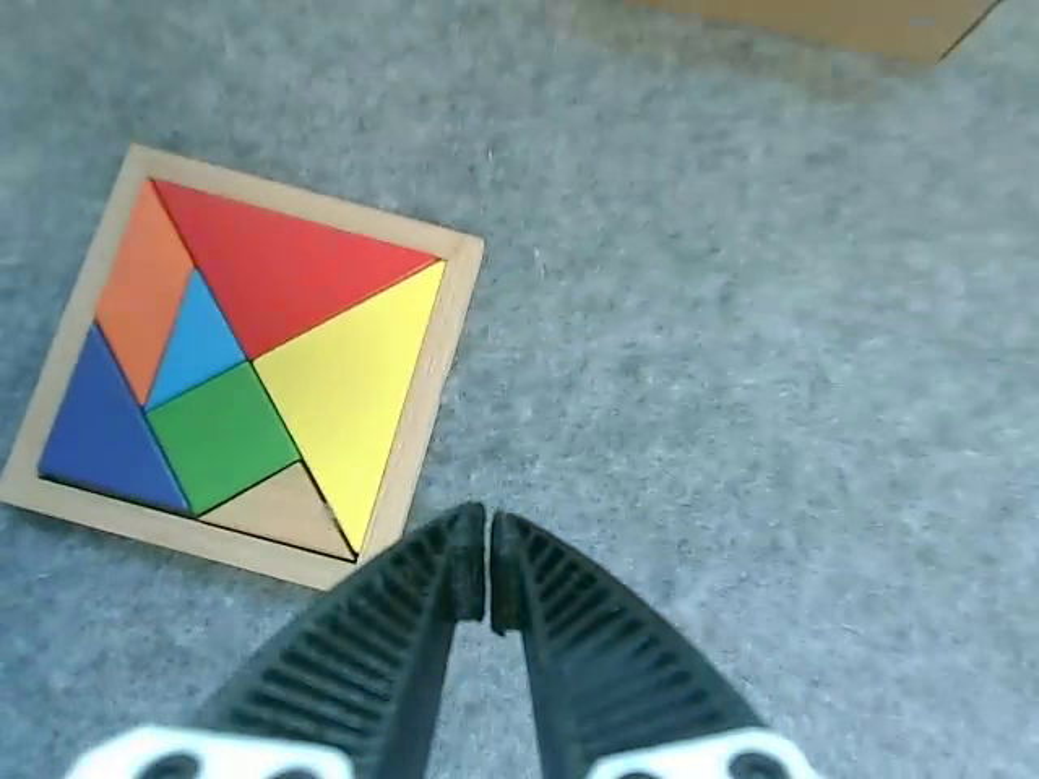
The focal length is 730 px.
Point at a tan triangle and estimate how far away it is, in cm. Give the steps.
Position in the image: (283, 510)
Endpoints: (277, 539), (297, 462)
Apparent size = √((297 − 277)² + (539 − 462)²) = 80 px
Physical size ≈ 2.4 cm
Distance from the camera = focal length × physical size / apparent size = 730 × 2.4 / 80 = 21.9 cm
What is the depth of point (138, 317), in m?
0.23
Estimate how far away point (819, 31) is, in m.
0.27
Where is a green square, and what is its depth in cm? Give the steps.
Position in the image: (221, 434)
Endpoints: (170, 464), (274, 411)
Apparent size = √((274 − 170)² + (464 − 411)²) = 117 px
Physical size ≈ 3.5 cm
Distance from the camera = focal length × physical size / apparent size = 730 × 3.5 / 117 = 21.8 cm
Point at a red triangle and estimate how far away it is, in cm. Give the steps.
Position in the image: (280, 271)
Endpoints: (257, 356), (296, 218)
Apparent size = √((296 − 257)² + (356 − 218)²) = 143 px
Physical size ≈ 4.7 cm
Distance from the camera = focal length × physical size / apparent size = 730 × 4.7 / 143 = 24.0 cm
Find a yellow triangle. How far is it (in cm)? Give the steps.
Position in the image: (336, 382)
Endpoints: (254, 363), (401, 406)
Apparent size = √((401 − 254)² + (406 − 363)²) = 153 px
Physical size ≈ 4.8 cm
Distance from the camera = focal length × physical size / apparent size = 730 × 4.8 / 153 = 22.9 cm
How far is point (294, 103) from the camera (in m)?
0.26
